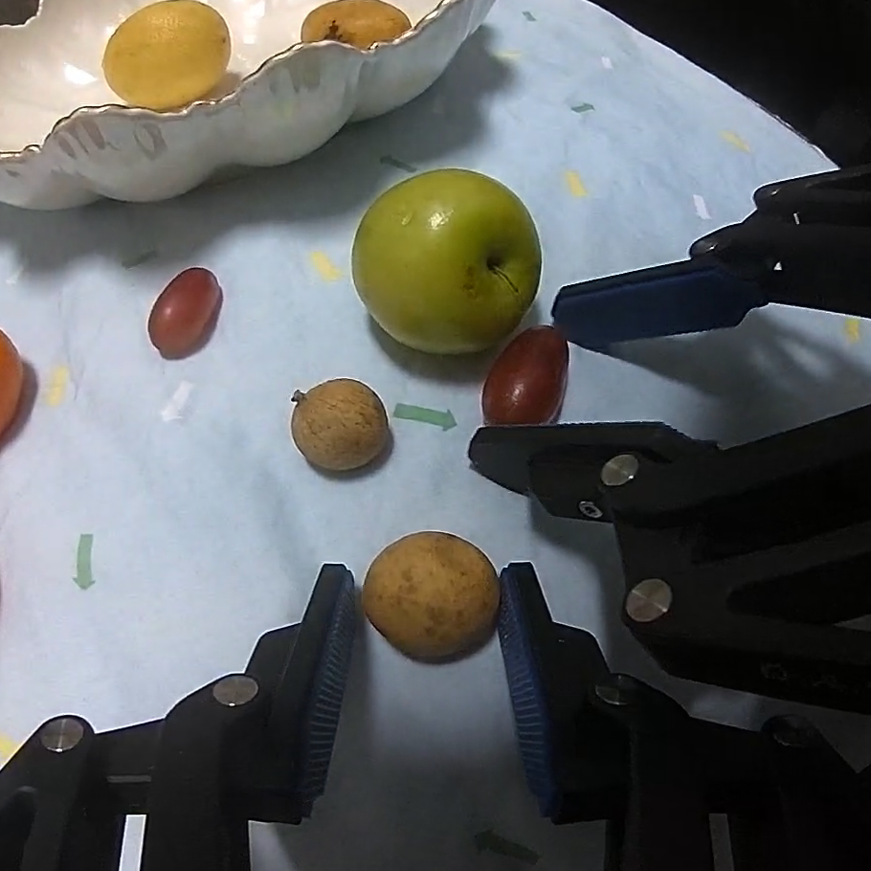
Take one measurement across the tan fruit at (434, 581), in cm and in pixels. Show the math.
True size ≈ 2.6 cm
Edges: (415, 661), (446, 533)
Apparent size = √((446 - 415)² + (661 - 533)²) = 132 px
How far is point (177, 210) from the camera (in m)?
0.196
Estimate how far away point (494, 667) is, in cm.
11.7
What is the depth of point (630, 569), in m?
0.086
